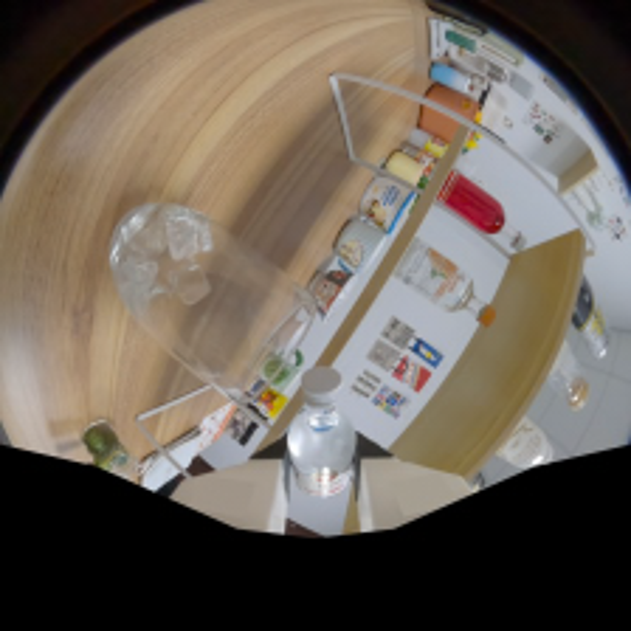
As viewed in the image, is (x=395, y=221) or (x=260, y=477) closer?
(x=260, y=477)

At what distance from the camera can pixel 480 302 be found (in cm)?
17.3

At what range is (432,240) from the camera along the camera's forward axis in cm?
182.9

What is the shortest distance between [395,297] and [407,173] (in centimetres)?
148.0

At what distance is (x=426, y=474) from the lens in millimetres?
74

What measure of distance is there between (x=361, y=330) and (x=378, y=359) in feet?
0.90

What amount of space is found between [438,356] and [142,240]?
6.920 ft

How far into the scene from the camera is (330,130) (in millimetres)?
253

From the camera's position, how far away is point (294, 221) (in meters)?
0.34

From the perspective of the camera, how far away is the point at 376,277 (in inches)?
6.45

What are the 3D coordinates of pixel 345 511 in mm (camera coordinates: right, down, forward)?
(333, 2202, 2123)

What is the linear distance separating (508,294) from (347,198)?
0.36m

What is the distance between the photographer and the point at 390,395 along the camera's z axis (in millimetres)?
1955

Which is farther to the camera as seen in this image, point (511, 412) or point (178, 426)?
point (178, 426)

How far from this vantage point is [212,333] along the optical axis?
3.38 inches

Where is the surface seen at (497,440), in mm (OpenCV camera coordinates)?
(154, 105, 144)

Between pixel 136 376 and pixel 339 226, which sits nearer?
pixel 136 376

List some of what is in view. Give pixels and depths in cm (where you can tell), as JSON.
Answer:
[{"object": "glass", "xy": [176, 274]}, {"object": "small clear bottle", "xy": [319, 449]}, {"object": "shelf", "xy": [426, 204], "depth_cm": 15.1}, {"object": "red bottle", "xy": [471, 204], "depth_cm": 16.6}, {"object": "desk", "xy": [198, 128], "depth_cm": 11.7}]
